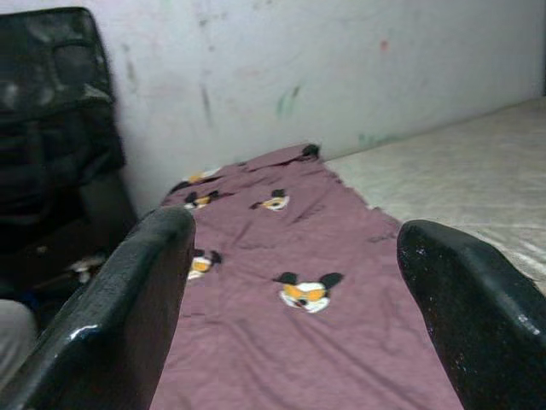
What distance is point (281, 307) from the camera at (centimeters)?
62.2 cm.
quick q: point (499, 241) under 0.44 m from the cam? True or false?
False.
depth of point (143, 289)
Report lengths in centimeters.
6.5 cm.
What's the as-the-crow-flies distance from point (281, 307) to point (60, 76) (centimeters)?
103.3 cm.
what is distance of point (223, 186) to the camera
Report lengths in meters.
1.216 m.
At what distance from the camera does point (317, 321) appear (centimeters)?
57.1 cm.
